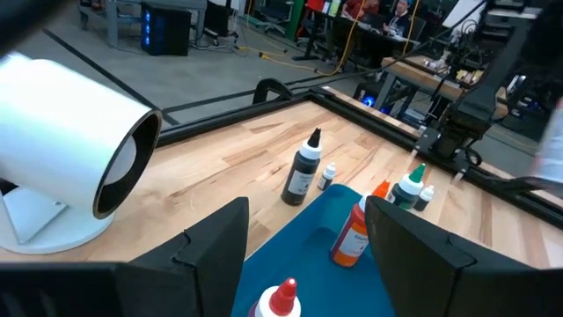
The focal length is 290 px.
<question>What's the distance between the point at (453, 184) and the point at (239, 176) (cm)?</question>
<answer>The Euclidean distance from the point at (453, 184) to the point at (239, 176) measures 47.0 cm.</answer>
<question>what depth is the point at (450, 252) at
Report lengths in cm.</question>
<answer>The estimated depth of the point at (450, 252) from the camera is 6.3 cm.</answer>
<question>Compute the depth of the point at (239, 176) in camera coordinates. Report lengths in cm.</question>
<answer>In this image, the depth of the point at (239, 176) is roughly 43.7 cm.</answer>
<question>Could you check which is nearer to the camera, the point at (181, 147) or the point at (414, 62)?</question>
<answer>Of the point at (414, 62) and the point at (181, 147), the one nearer the lens is the point at (181, 147).</answer>
<question>In this picture, how far from the camera is the point at (453, 184) (cm)?</question>
<answer>Along the camera's viewing axis, the point at (453, 184) is 61.3 cm out.</answer>
<question>What depth would a depth sensor at the camera report for the point at (208, 97) (cm)?</question>
<answer>Relative to the camera, the point at (208, 97) sits at a depth of 269.4 cm.</answer>
<question>Estimate the true distance between the point at (181, 147) and the point at (450, 252). Report lengths in cm.</question>
<answer>The estimated distance from the point at (450, 252) to the point at (181, 147) is 44.3 cm.</answer>
<question>how far away is the point at (291, 170) from the camera in this shot
Report lengths in cm.</question>
<answer>From the viewpoint of this photo, the point at (291, 170) is 39.3 cm away.</answer>
